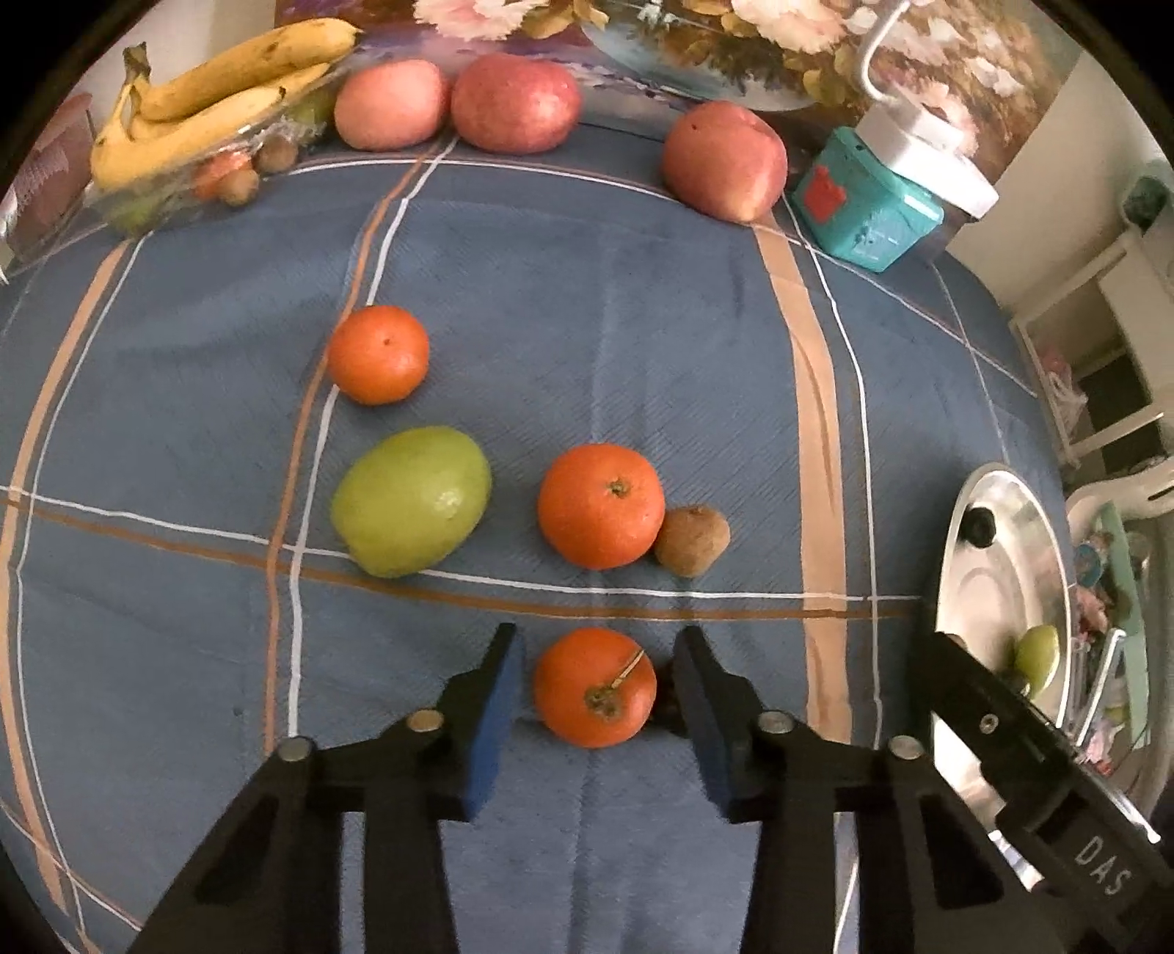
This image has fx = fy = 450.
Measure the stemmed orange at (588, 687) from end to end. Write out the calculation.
Real size ≈ 3.7 cm
Edges: (531, 687), (657, 687)
Size in pixels = 657 − 531 = 126 px
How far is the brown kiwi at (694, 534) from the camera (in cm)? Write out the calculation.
Real size ≈ 2.6 cm
Edges: (678, 577), (706, 506)
Size in pixels = √((706 − 678)² + (577 − 506)²) = 76 px
Distance from the camera = focal length × real size ÷ size in pixels = 450 × 2.6 ÷ 76 = 15.4 cm
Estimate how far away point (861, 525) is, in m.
0.187
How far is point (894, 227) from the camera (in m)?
0.210
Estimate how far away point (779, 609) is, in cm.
16.7
